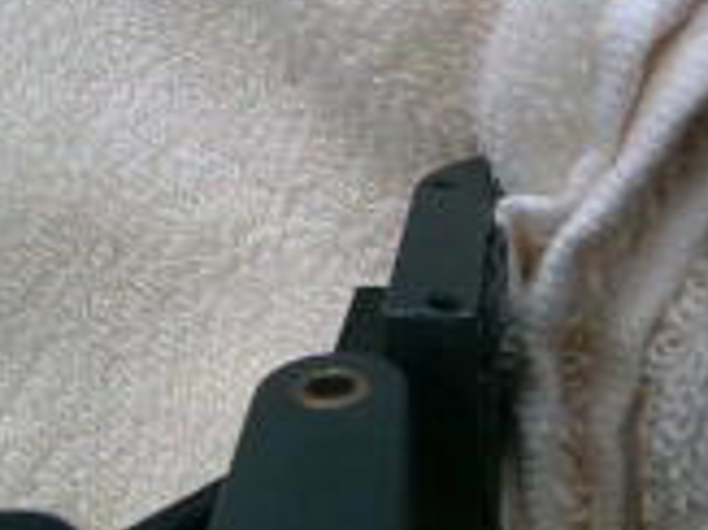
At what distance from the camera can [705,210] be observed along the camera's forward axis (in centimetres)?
8.2

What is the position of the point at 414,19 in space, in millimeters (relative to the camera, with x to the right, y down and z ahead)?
(7, -29, 109)

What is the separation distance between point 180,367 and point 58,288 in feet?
0.078

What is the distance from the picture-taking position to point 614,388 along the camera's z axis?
83mm

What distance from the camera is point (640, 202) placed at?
82 millimetres

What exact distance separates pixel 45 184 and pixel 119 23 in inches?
1.01

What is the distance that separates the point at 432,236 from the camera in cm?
8.6

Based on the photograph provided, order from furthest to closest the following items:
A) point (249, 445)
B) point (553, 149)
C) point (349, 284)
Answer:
point (349, 284)
point (553, 149)
point (249, 445)

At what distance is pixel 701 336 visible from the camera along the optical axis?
0.266 ft

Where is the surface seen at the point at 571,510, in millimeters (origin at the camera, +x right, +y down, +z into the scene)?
(20, 22, 86)

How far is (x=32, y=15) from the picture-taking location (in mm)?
151

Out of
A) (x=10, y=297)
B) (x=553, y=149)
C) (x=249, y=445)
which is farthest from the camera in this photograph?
(x=10, y=297)

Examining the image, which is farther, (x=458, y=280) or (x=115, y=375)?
(x=115, y=375)

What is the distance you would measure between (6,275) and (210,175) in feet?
0.113

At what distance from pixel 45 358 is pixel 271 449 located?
0.280ft

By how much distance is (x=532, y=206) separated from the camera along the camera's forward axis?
0.287ft

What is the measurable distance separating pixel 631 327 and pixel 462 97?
0.038 metres

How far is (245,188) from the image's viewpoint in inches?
5.27

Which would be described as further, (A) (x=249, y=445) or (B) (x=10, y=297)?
(B) (x=10, y=297)

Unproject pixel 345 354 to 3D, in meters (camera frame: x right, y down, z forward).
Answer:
(0.000, 0.007, 0.077)

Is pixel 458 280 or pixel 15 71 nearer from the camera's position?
pixel 458 280

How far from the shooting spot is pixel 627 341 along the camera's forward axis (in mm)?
82
